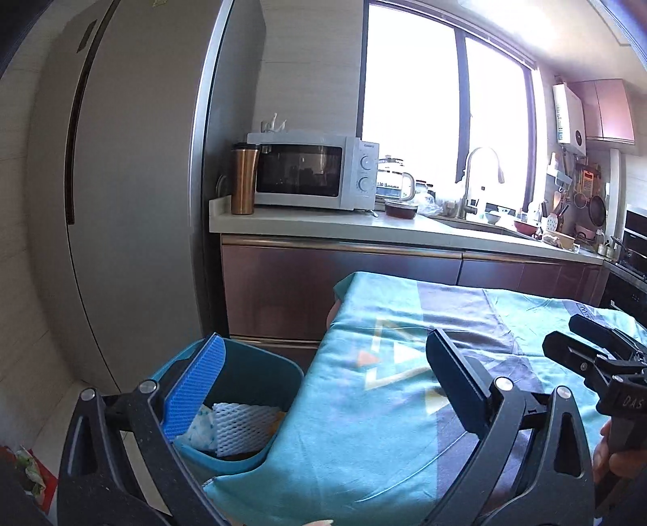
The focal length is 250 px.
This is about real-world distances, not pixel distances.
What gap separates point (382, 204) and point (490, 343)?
74.3cm

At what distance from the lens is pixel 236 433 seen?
0.270 meters

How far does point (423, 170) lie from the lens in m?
1.270

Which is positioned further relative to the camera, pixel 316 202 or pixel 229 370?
pixel 316 202

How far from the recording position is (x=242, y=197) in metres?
0.649

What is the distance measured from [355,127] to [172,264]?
987 millimetres

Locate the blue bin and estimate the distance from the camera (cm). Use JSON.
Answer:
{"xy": [259, 372], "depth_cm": 34.1}

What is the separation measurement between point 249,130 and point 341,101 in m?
0.459

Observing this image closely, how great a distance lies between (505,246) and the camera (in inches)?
27.56

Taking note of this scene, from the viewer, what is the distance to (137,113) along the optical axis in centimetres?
40.1

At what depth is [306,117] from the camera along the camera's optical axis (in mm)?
1026

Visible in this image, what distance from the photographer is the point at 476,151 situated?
1.005 metres

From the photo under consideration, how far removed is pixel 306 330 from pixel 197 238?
0.406 m

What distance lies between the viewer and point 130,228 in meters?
0.492

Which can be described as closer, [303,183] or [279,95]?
[303,183]

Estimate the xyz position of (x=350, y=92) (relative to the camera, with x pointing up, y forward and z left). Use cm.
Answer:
(82.0, 100.2, -12.3)

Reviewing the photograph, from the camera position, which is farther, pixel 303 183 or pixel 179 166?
pixel 303 183

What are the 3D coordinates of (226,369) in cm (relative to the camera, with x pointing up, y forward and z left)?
(-16.9, 34.7, 15.6)
